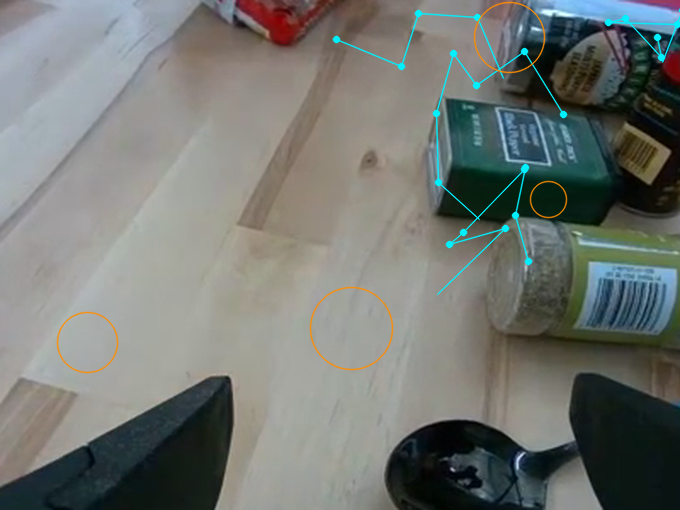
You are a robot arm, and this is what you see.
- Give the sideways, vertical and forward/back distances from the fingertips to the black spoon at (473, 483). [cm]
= 2.5 right / 4.9 down / 3.6 forward
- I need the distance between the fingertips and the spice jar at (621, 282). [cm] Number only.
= 12.3
